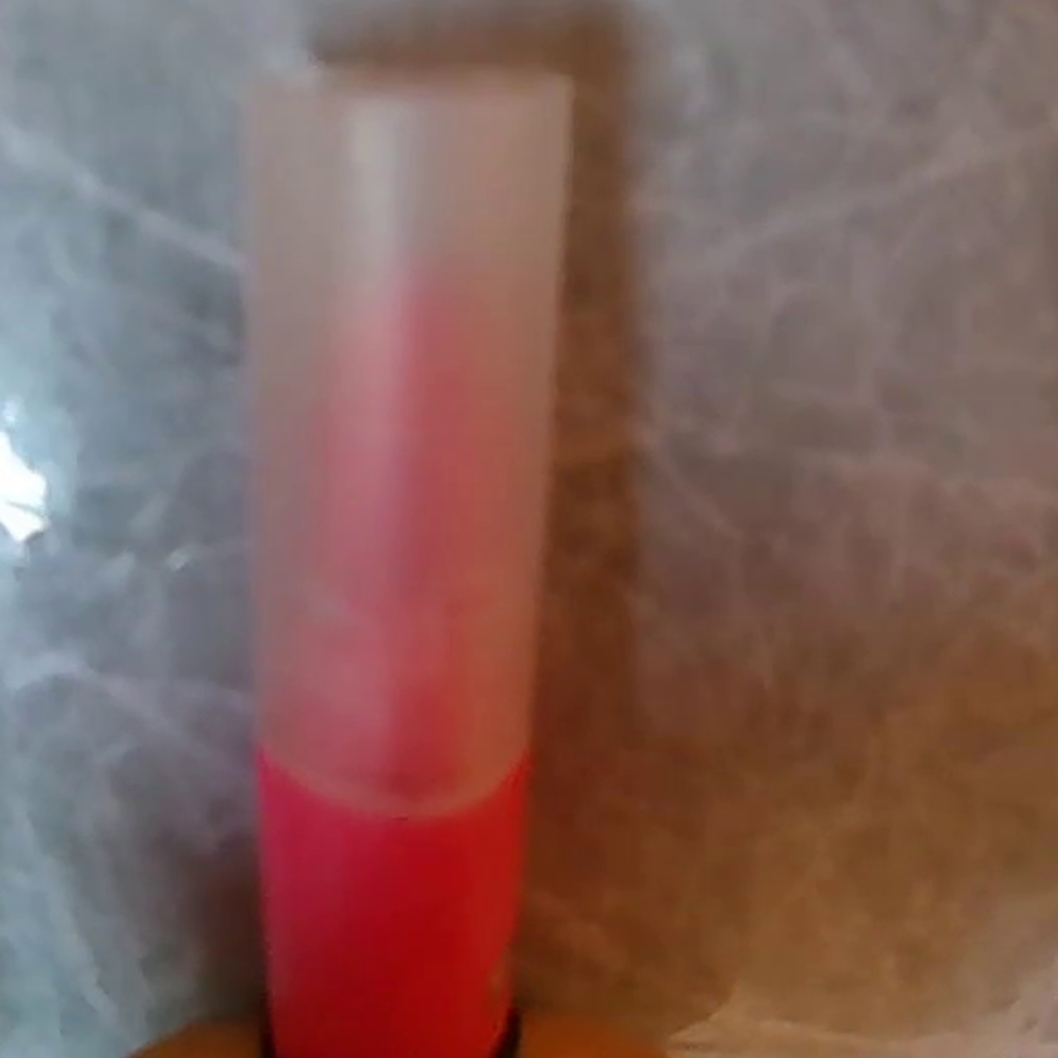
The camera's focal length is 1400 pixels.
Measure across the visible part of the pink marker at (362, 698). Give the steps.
Actual size ≈ 1.4 cm
Opposite edges: (259, 698), (531, 698)
Size in the image = 531 - 259 = 272 px
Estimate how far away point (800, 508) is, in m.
0.08
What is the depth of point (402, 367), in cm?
6.4
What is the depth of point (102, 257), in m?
0.08
